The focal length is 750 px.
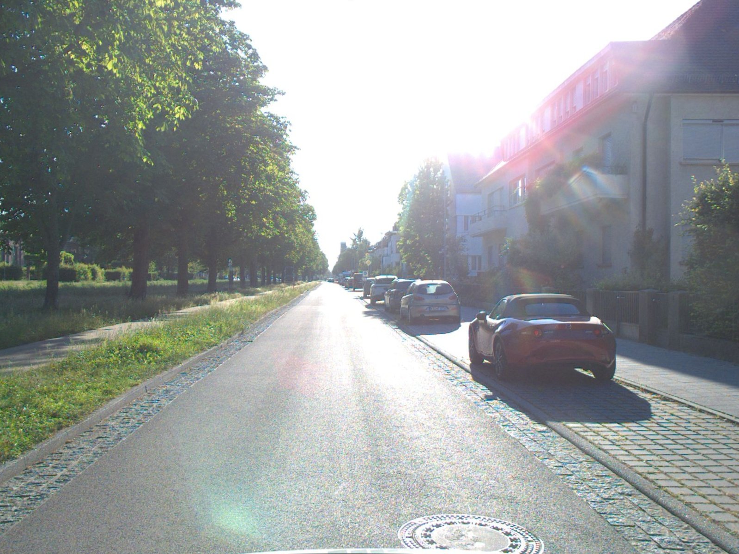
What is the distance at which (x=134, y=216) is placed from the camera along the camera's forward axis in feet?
85.1

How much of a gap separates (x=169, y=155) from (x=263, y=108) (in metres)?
4.93

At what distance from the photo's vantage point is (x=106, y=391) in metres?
9.61

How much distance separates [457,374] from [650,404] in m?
3.64

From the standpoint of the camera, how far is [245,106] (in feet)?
93.7

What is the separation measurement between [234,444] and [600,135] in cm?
2380

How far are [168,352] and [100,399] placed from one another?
4.64 m

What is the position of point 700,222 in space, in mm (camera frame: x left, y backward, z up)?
(-5817, -13290, 915)

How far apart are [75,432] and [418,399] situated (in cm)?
416

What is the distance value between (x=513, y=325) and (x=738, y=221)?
4.65 meters

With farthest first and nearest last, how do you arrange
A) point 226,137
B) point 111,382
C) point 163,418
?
point 226,137 → point 111,382 → point 163,418

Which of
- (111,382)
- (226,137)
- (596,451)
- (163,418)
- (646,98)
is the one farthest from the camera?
(226,137)

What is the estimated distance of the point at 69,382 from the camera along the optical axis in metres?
10.2

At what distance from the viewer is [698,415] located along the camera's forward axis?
8.42m

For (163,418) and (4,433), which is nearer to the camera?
(4,433)

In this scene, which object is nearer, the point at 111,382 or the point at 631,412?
the point at 631,412

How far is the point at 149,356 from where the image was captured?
42.3ft

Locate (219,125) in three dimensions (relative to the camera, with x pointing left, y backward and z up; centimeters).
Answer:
(581, -2873, 558)

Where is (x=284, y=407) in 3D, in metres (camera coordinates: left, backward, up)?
(1.01, -8.85, -1.48)

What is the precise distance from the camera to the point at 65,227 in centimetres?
2778

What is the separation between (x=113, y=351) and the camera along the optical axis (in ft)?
42.5

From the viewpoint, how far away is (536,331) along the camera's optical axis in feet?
35.9
